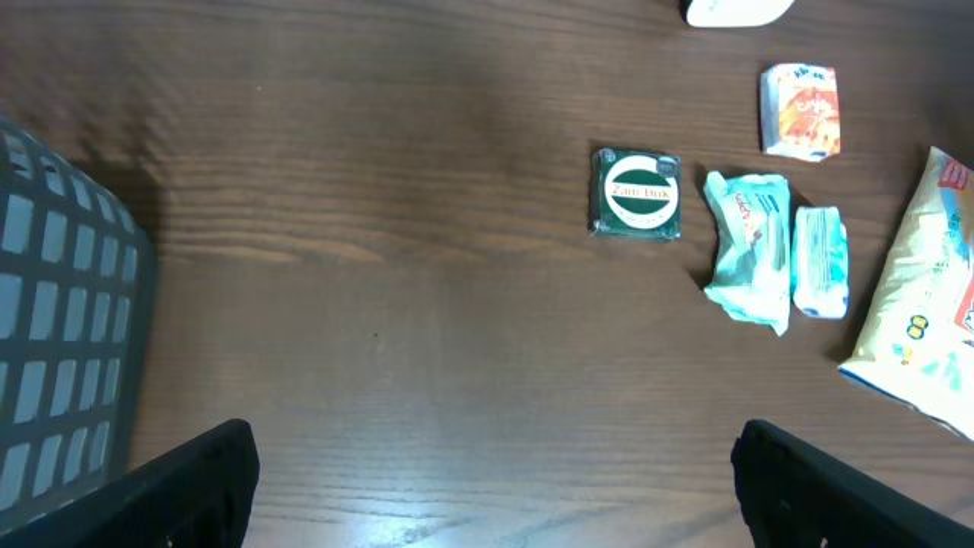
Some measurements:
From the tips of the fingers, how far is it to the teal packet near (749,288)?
32.2 cm.
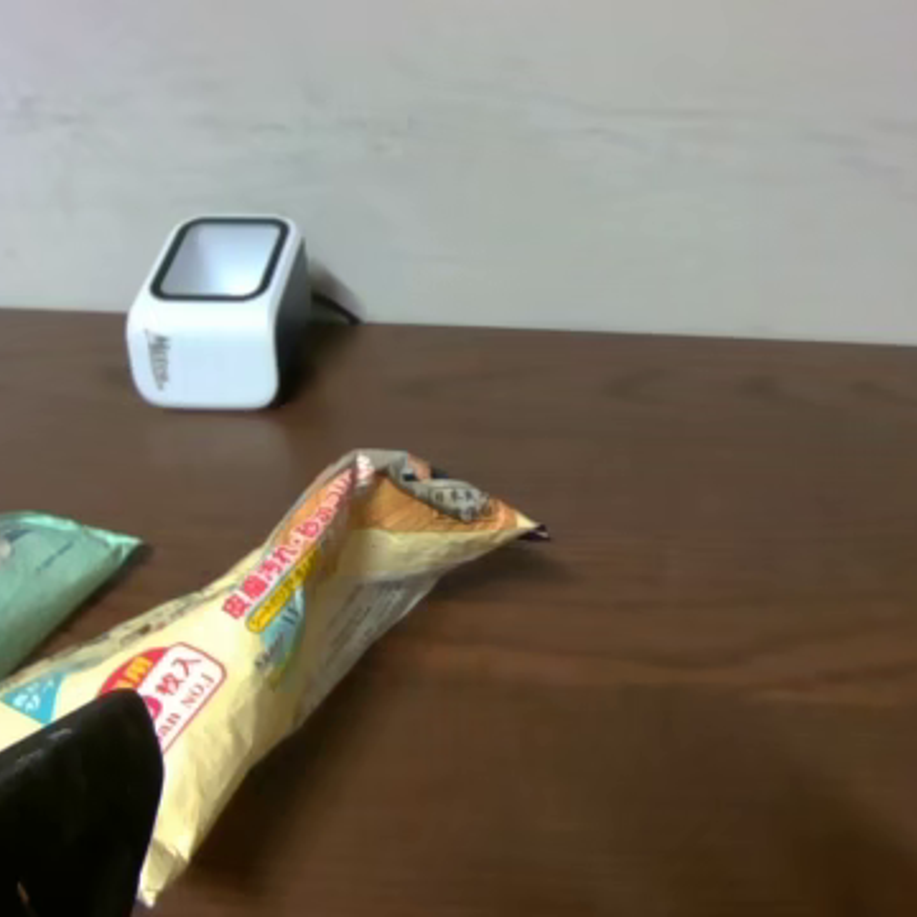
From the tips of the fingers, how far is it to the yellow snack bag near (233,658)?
17.0 cm.
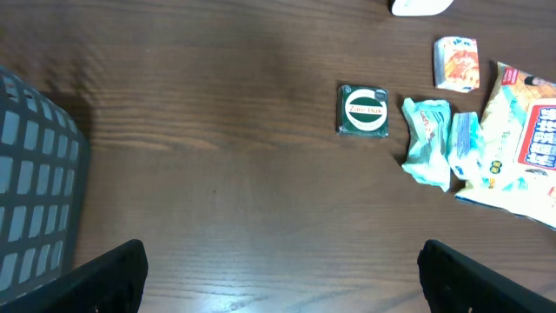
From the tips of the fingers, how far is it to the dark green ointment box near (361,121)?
30.1 cm.
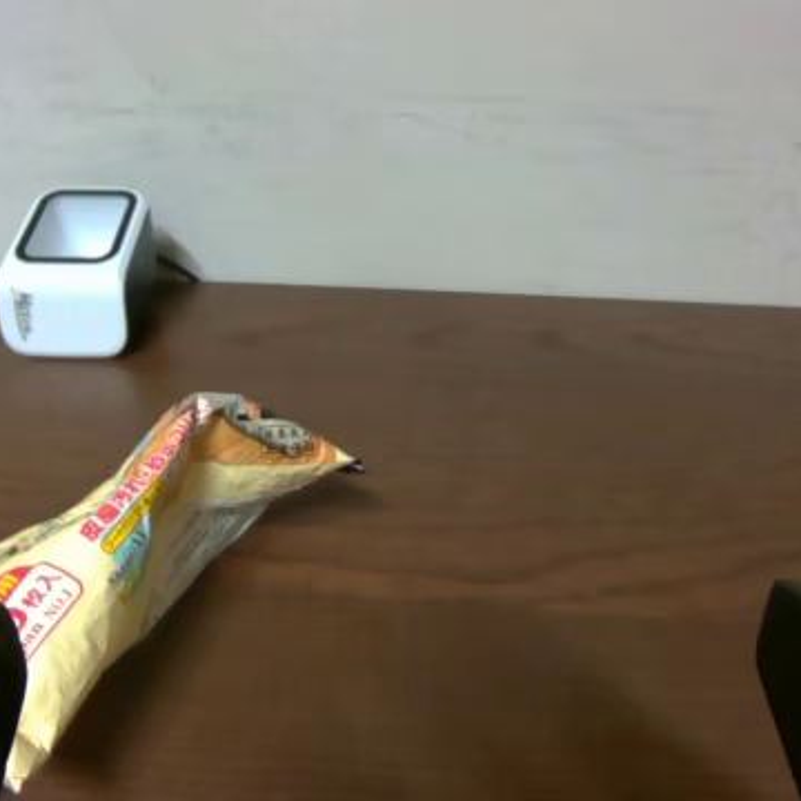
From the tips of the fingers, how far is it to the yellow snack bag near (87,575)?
16.9 cm.
